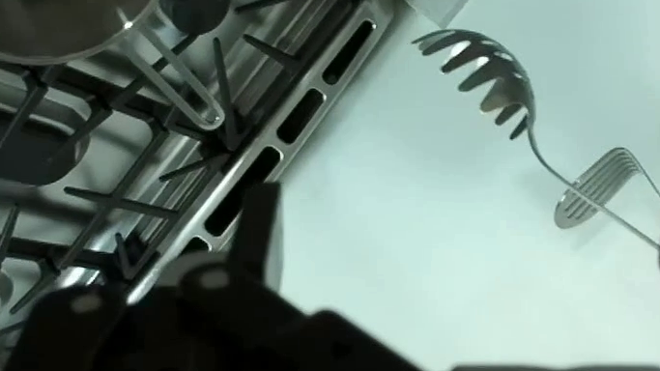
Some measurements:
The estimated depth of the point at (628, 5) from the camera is 697 mm.
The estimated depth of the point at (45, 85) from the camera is 650 mm.
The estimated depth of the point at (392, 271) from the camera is 785 mm.
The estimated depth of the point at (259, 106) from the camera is 839 mm.
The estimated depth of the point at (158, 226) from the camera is 884 mm.
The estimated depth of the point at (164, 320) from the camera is 114 mm.
